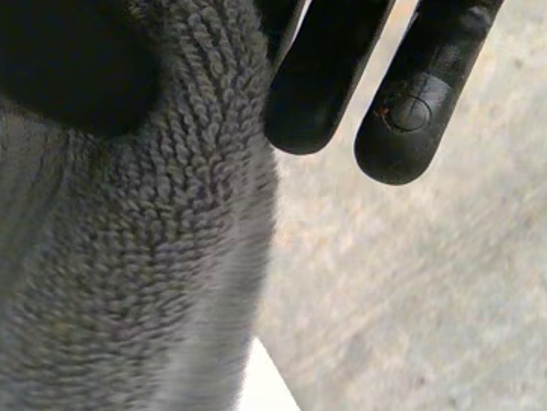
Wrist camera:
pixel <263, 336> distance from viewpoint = 84.0 centimeters
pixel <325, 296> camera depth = 81.3 centimeters
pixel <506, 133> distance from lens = 75.4 centimeters
